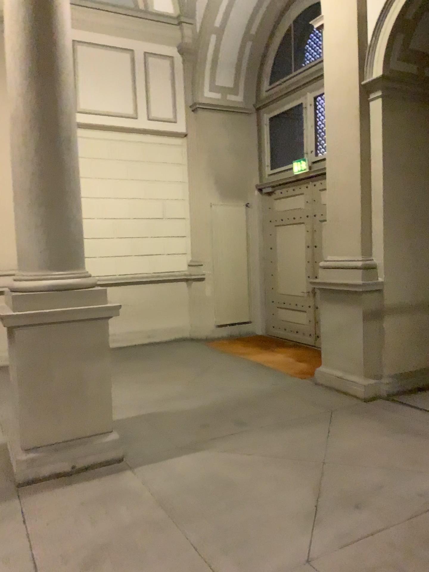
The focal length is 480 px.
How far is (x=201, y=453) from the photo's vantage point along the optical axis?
13.1ft

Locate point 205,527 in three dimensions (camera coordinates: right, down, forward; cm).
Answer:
(-5, 154, 296)

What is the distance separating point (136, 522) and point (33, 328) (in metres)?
1.59

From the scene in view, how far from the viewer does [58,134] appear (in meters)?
3.80

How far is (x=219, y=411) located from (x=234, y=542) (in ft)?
7.11

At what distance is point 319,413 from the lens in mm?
4840

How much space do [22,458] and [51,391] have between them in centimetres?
53

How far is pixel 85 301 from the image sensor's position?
384cm

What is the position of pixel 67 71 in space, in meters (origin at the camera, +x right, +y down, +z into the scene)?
(-1.20, -1.70, 3.89)

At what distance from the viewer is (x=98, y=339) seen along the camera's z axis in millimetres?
3895

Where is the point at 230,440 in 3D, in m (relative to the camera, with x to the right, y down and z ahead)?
(0.15, 1.43, 4.24)

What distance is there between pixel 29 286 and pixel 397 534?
3.01 m

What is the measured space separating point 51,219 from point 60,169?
1.31 ft

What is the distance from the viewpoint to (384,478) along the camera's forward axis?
3484 mm

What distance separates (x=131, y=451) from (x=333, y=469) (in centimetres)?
166

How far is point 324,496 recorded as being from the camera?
129 inches

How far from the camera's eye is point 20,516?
3.16 metres

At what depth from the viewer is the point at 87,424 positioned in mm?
3873
